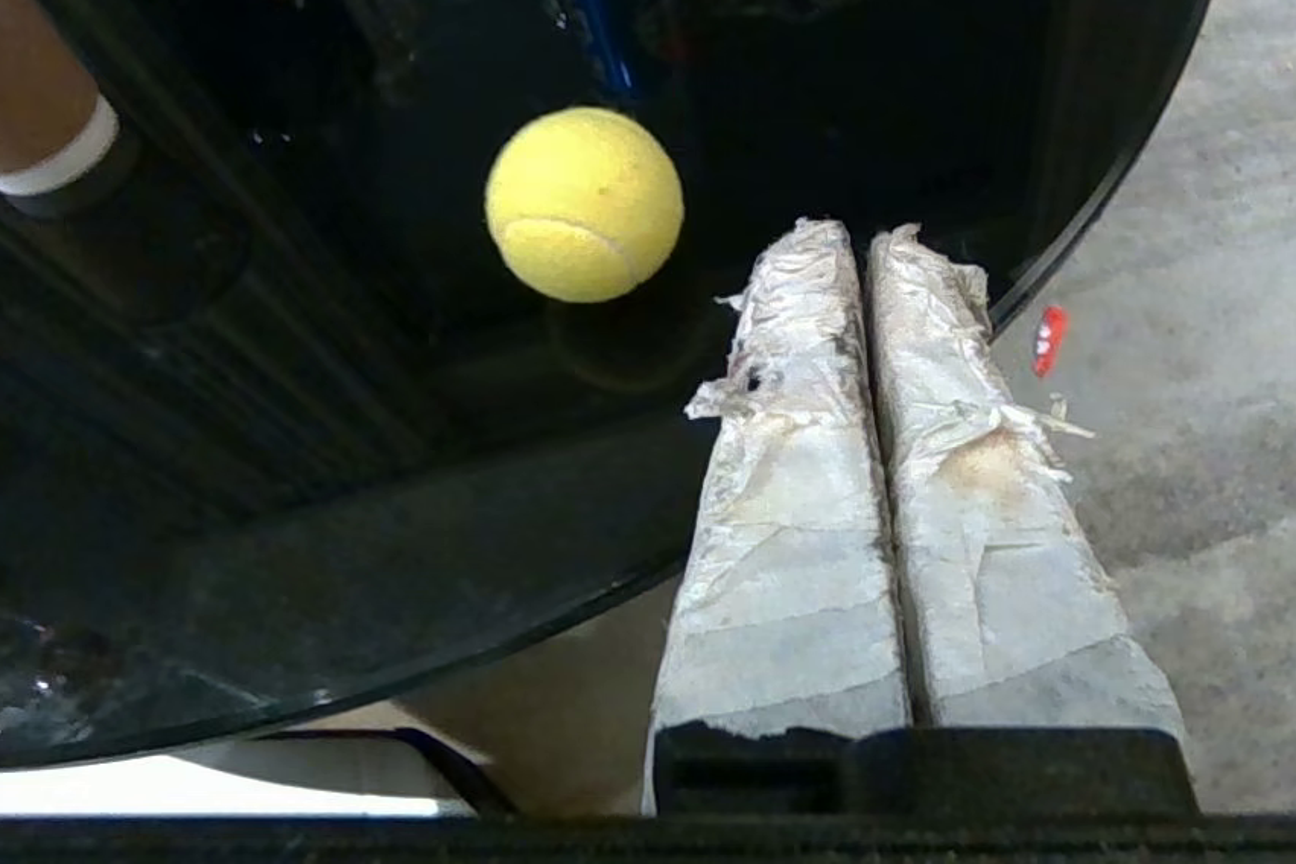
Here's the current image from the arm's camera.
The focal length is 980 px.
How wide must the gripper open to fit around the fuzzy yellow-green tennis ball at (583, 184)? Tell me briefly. To fit around the fuzzy yellow-green tennis ball at (583, 184), the fingers should spread 6.1 centimetres.
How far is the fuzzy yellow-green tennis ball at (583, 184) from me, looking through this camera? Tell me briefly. The fuzzy yellow-green tennis ball at (583, 184) has a depth from the camera of 30.2 centimetres.
